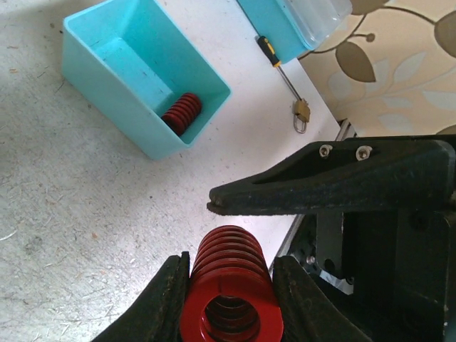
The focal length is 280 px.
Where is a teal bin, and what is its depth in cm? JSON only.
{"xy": [130, 60], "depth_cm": 32.3}
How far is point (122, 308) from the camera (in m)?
0.252
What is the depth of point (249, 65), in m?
0.469
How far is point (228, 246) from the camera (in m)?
0.098
